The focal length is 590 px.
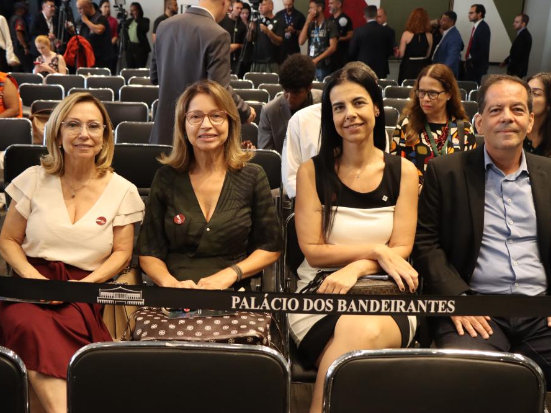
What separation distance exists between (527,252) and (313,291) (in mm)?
824

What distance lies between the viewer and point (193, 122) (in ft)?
8.32

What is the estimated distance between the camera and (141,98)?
6.22 meters

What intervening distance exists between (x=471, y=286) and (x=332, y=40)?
7.23 m

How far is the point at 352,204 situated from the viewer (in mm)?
2378

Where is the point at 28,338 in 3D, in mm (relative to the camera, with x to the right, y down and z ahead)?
(-879, 470, 2115)

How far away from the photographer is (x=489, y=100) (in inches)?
91.0

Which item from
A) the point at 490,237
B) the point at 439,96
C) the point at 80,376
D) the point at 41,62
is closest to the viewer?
the point at 80,376

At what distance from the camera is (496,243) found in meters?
2.28

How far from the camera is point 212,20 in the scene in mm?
3612

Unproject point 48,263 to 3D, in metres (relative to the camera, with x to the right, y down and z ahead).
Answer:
(-0.93, 0.24, 2.44)

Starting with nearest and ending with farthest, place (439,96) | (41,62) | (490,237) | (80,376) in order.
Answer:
(80,376), (490,237), (439,96), (41,62)

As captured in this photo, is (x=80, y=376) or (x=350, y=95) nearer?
(x=80, y=376)

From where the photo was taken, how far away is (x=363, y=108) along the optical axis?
2.37m

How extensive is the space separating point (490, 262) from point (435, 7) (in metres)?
10.3

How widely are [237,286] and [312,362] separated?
0.49 metres

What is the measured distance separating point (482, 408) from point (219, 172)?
1.45 metres

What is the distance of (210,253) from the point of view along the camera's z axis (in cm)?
248

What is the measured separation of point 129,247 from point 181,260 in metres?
0.22

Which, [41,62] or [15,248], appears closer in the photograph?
[15,248]

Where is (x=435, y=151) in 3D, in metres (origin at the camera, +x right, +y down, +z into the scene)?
(0.87, -0.30, 3.23)

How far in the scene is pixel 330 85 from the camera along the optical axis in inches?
96.4

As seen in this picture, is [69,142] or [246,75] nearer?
[69,142]
